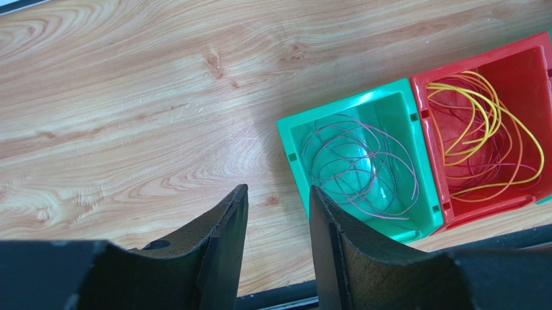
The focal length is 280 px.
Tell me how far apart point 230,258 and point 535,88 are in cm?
30.5

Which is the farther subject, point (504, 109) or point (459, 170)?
point (459, 170)

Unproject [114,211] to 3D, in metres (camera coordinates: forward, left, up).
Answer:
(0.340, 0.202, -0.066)

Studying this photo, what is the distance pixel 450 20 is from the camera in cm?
30.3

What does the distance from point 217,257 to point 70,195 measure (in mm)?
355

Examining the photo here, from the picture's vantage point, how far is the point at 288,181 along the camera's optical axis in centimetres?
33.4

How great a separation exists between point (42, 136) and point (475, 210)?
1.615 ft

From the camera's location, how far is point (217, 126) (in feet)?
1.06

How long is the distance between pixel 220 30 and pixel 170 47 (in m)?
0.06

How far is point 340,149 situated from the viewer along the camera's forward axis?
0.32 metres

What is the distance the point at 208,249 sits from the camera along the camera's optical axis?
0.07m

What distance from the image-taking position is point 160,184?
1.097 ft

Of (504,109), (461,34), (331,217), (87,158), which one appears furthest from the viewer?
(87,158)

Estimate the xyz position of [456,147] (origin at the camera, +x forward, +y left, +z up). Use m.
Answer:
(0.323, -0.205, 0.012)

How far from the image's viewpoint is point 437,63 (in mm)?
311

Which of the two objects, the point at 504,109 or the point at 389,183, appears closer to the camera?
the point at 504,109

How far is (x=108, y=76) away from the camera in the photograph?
31.2cm

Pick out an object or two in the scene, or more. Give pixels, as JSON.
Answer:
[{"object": "red bin", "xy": [428, 97]}]
